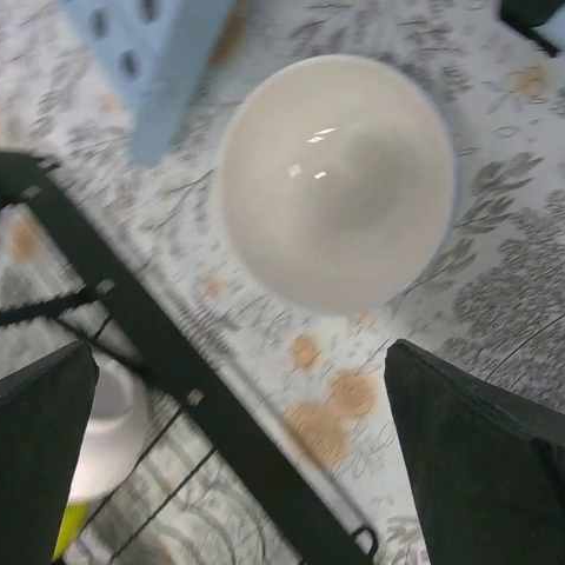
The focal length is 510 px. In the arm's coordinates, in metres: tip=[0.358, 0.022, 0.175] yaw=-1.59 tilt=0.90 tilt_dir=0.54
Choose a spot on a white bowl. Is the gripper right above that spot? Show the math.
White bowl: at (331, 205)
Going straight down, the gripper lands at: (378, 294)
Gap right in the image ≈ -0.044 m
Gap up in the image ≈ 0.043 m
Image right, in the arm's axes = (cos(yaw), sin(yaw)) = (cos(-1.59), sin(-1.59)) = (-0.019, -1.000)
Image up, in the arm's axes = (-sin(yaw), cos(yaw)) = (1.000, -0.019)
Move = gap right × image right + gap up × image up = -0.044 × (-0.019, -1.000) + 0.043 × (1.000, -0.019) = (0.044, 0.043) m
Target = tip + move = (0.358, 0.022) + (0.044, 0.043) = (0.402, 0.065) m
Length of the move = √(0.044² + 0.043²) = 0.062 m
Lined up (within 0.02 m)? 0.062 ≥ 0.02, so no
